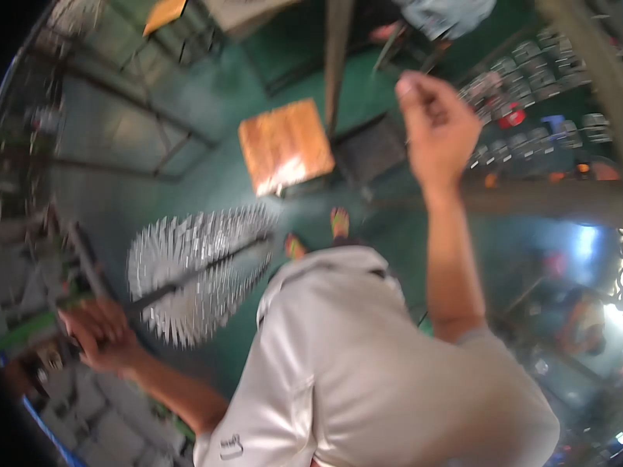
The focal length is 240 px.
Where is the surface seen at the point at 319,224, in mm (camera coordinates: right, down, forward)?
(48, -55, 1440)

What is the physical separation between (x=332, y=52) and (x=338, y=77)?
0.117 meters

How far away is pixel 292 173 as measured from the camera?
0.857 metres

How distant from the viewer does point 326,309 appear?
29.1 cm

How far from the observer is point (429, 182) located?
0.756 feet

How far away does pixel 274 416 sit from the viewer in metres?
0.173

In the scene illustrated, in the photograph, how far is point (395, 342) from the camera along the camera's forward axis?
0.199 metres

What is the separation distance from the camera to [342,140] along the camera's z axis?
0.988 metres

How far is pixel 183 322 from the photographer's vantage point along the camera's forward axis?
352 mm

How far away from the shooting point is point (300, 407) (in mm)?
166

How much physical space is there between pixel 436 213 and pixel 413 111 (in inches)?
5.02

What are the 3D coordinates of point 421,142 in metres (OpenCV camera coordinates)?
(0.107, -0.091, 0.207)

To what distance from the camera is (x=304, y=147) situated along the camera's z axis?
84.5cm

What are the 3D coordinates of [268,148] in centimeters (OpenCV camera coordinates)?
(-16.9, -31.8, 85.3)

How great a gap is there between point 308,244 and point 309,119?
82.0 centimetres
